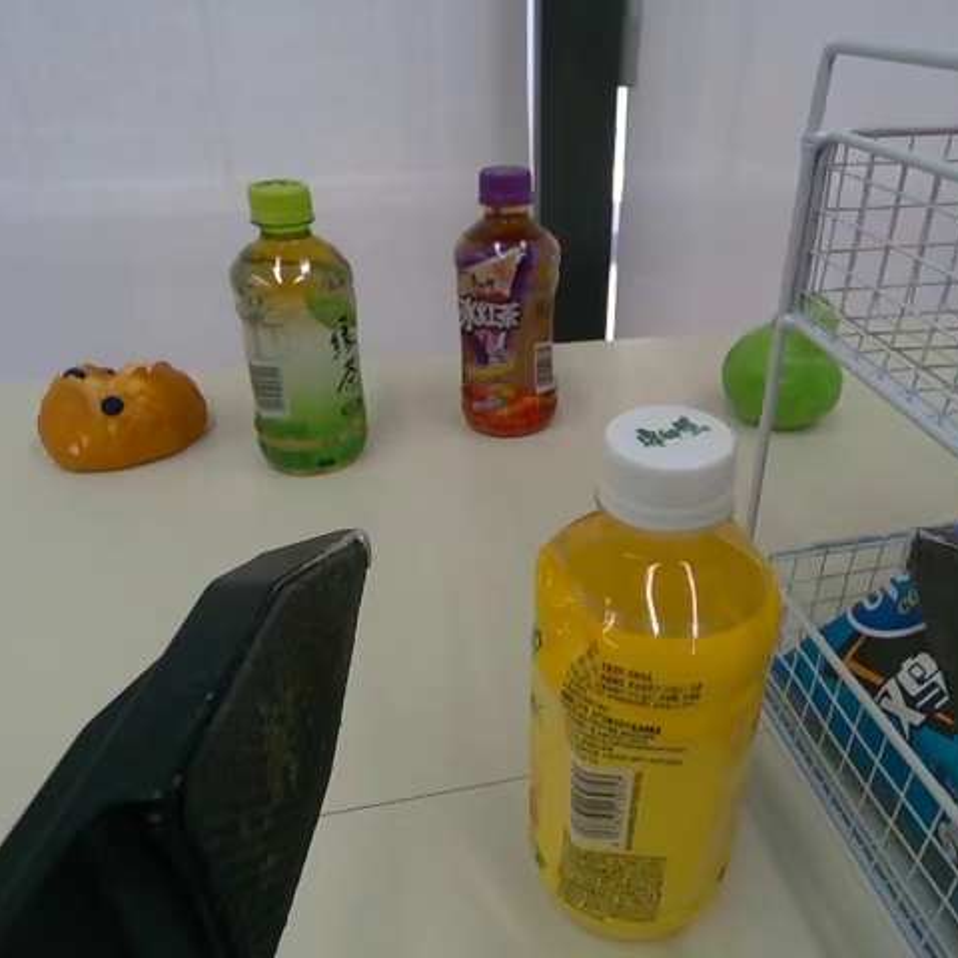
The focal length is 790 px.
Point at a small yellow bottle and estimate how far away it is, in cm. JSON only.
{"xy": [655, 677], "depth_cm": 17.3}
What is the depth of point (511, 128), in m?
0.681
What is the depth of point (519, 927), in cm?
23.8
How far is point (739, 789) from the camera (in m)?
0.214
